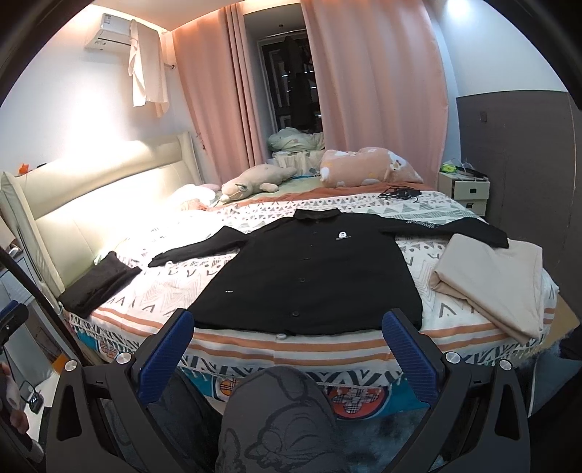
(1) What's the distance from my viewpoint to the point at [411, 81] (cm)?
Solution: 130.4 centimeters
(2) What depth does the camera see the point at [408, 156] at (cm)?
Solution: 162.3 centimeters
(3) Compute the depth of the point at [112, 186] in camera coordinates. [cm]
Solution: 97.5 centimeters
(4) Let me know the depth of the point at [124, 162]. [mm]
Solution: 1083 millimeters
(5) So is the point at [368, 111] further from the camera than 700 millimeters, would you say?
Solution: yes
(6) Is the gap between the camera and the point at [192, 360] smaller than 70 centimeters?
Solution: yes
